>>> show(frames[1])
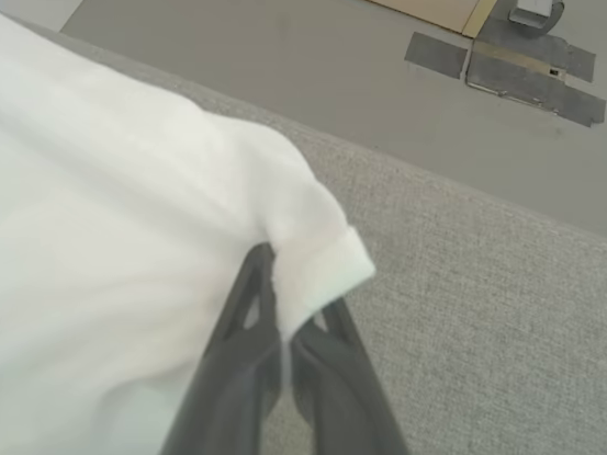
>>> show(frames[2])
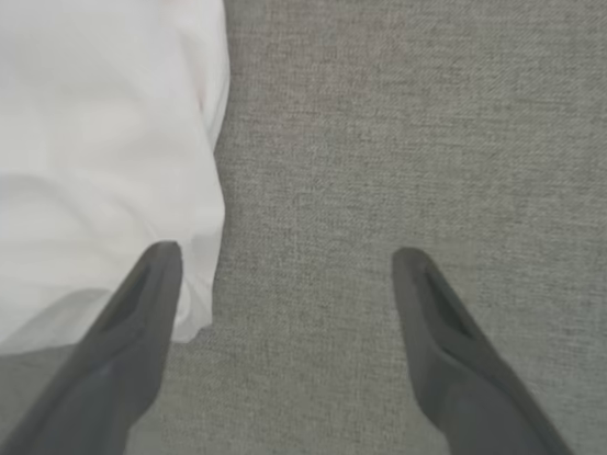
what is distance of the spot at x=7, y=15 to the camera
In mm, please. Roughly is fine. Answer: Approximately 161 mm
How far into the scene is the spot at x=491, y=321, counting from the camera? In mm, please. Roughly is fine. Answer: Approximately 158 mm
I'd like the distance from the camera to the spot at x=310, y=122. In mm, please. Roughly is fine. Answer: Approximately 166 mm
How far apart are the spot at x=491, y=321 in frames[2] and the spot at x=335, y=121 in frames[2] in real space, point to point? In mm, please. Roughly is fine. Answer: Approximately 73 mm
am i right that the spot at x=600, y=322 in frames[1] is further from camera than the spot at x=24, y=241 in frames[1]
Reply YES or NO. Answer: YES
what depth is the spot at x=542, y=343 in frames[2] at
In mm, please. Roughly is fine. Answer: Approximately 155 mm
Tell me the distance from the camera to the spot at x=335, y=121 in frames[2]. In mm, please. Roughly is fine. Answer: Approximately 164 mm
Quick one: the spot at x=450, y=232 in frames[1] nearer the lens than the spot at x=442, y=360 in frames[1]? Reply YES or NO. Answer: NO
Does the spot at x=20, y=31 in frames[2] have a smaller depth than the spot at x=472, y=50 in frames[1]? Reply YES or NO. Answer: YES
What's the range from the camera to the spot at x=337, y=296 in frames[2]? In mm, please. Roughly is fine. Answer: Approximately 167 mm
